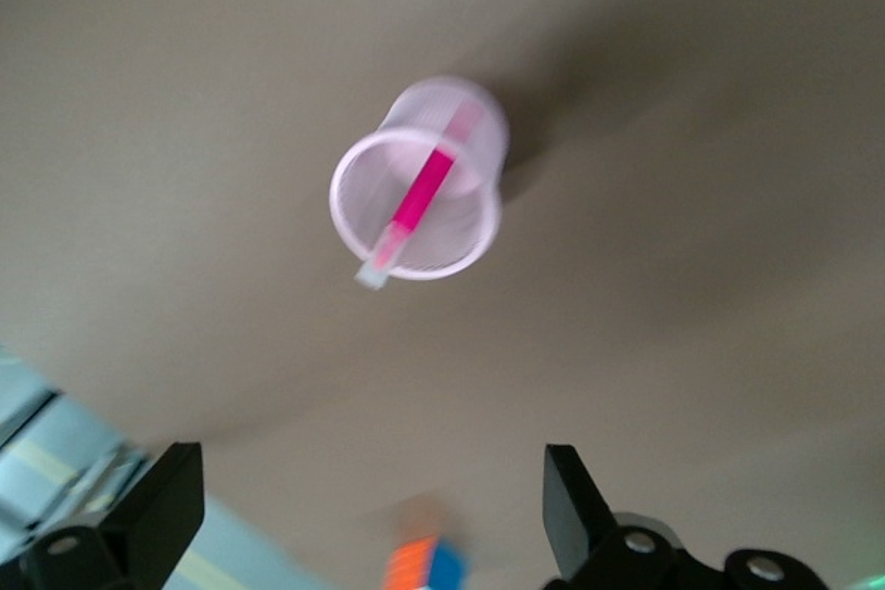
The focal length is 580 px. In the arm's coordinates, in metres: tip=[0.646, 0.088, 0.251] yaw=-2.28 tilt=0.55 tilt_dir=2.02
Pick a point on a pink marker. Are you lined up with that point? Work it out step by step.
Pink marker: at (435, 169)
Going straight down, the gripper lands at: (487, 120)
Gap right in the picture ≈ -0.024 m
Gap up in the picture ≈ -0.012 m
Picture right, in the arm's axes = (cos(yaw), sin(yaw)) = (cos(-2.28), sin(-2.28)) = (-0.651, -0.759)
Picture up, in the arm's axes = (-sin(yaw), cos(yaw)) = (0.759, -0.651)
Move = gap right × picture right + gap up × picture up = -0.024 × (-0.651, -0.759) + (-0.012) × (0.759, -0.651) = (0.007, 0.026) m
Goal = tip + move = (0.646, 0.088) + (0.007, 0.026) = (0.653, 0.114) m
Distance to move = √(0.007² + 0.026²) = 0.027 m
Lined up (within 0.02 m)? 0.027 ≥ 0.02, so no
